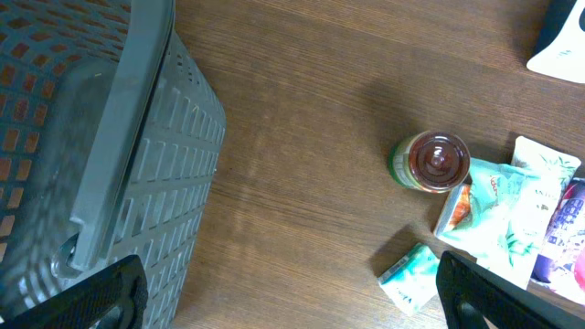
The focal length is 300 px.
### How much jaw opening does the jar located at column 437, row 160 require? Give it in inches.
Approx. 3.3 in

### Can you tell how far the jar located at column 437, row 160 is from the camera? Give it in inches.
Approx. 12.3 in

